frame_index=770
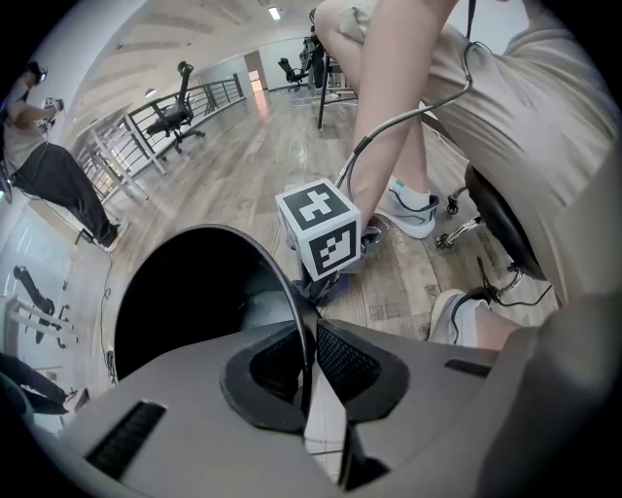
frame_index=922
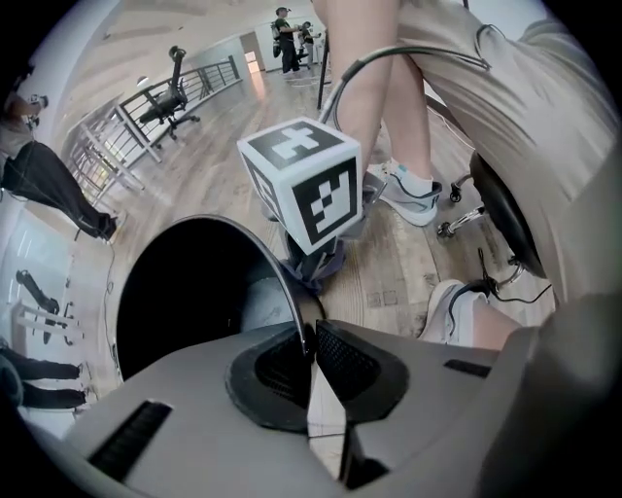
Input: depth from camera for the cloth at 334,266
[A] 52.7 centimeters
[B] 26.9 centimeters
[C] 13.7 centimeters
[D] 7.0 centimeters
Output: B
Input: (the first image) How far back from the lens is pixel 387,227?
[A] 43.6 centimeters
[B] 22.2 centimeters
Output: B
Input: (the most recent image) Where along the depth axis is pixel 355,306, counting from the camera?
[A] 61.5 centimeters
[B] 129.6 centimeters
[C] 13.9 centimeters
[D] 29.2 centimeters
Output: D
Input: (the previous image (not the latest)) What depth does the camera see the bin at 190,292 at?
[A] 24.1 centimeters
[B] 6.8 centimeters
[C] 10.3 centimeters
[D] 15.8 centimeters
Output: D
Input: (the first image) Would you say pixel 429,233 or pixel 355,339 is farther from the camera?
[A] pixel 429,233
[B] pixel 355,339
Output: A
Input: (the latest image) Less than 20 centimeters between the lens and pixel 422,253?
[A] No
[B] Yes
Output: A
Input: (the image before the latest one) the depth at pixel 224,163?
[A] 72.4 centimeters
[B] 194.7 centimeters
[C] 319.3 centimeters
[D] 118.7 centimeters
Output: A
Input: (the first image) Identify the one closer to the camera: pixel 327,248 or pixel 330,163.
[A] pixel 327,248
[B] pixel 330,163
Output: A
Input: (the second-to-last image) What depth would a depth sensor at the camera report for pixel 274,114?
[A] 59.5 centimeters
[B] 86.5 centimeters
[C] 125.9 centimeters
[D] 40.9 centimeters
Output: C
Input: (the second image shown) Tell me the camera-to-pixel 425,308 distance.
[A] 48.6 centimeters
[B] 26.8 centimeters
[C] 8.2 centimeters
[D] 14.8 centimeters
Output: B
